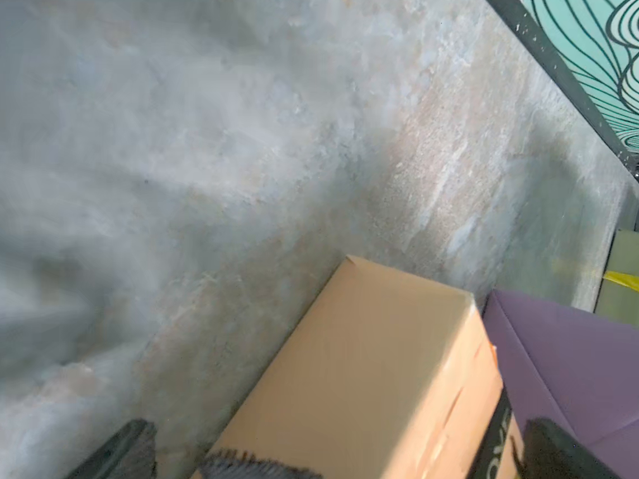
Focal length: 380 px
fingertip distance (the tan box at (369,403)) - 1.8 centimetres.
